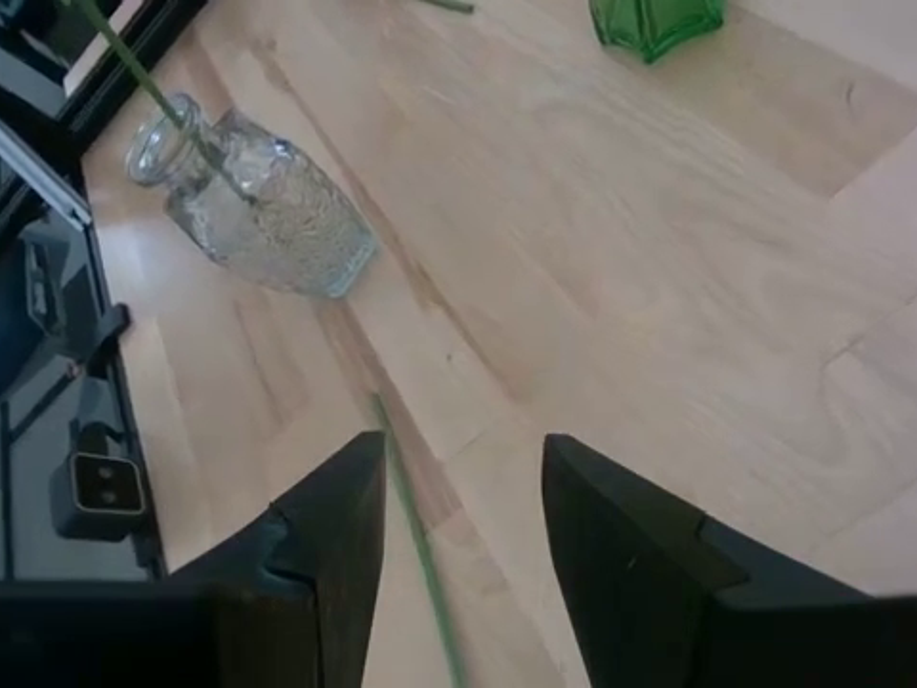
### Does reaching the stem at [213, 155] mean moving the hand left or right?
Left

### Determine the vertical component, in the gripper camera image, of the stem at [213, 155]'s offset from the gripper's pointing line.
Up by 1.5 in

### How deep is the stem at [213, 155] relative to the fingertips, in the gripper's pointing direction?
7.6 in

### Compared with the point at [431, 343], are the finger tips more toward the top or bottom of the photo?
Bottom

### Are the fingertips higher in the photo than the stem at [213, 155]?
No

